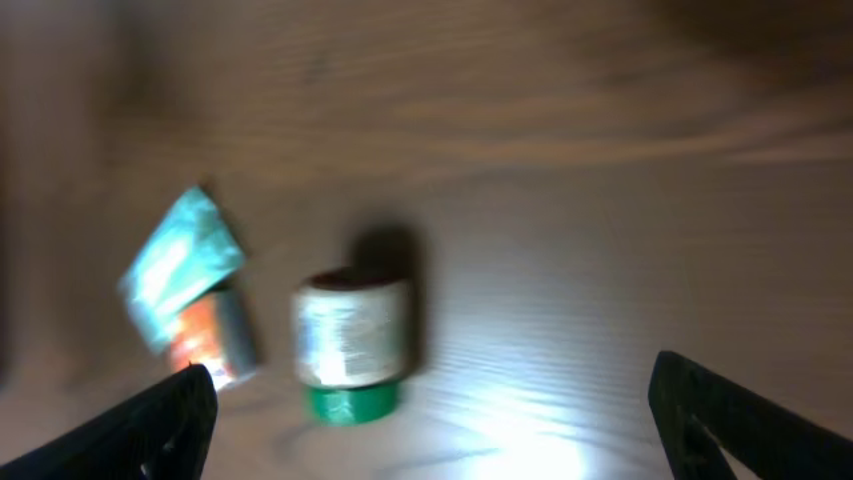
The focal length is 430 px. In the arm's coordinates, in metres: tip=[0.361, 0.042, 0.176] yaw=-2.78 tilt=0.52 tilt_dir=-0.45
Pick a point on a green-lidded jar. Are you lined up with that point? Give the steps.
Green-lidded jar: at (351, 299)
Going straight down, the gripper lands at: (535, 279)
Error right in the picture ≈ -0.104 m
Error up in the picture ≈ -0.012 m
Picture right, in the arm's axes = (cos(yaw), sin(yaw)) = (cos(-2.78), sin(-2.78)) = (-0.935, -0.354)
Picture up, in the arm's axes = (-sin(yaw), cos(yaw)) = (0.354, -0.935)
Move = error right × picture right + error up × picture up = -0.104 × (-0.935, -0.354) + (-0.012) × (0.354, -0.935) = (0.093, 0.048) m
Goal = tip + move = (0.361, 0.042) + (0.093, 0.048) = (0.454, 0.090) m
Distance to move = √(0.093² + 0.048²) = 0.105 m
Lined up (within 0.02 m)? 0.105 ≥ 0.02, so no
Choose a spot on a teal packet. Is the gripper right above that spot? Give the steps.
Teal packet: at (191, 255)
Going straight down, the gripper lands at: (535, 279)
Error right in the picture ≈ -0.266 m
Error up in the picture ≈ 0.006 m
Picture right, in the arm's axes = (cos(yaw), sin(yaw)) = (cos(-2.78), sin(-2.78)) = (-0.935, -0.354)
Picture up, in the arm's axes = (-sin(yaw), cos(yaw)) = (0.354, -0.935)
Move = error right × picture right + error up × picture up = -0.266 × (-0.935, -0.354) + 0.006 × (0.354, -0.935) = (0.251, 0.089) m
Goal = tip + move = (0.361, 0.042) + (0.251, 0.089) = (0.612, 0.131) m
Distance to move = √(0.251² + 0.089²) = 0.266 m
Lined up (within 0.02 m)? 0.266 ≥ 0.02, so no
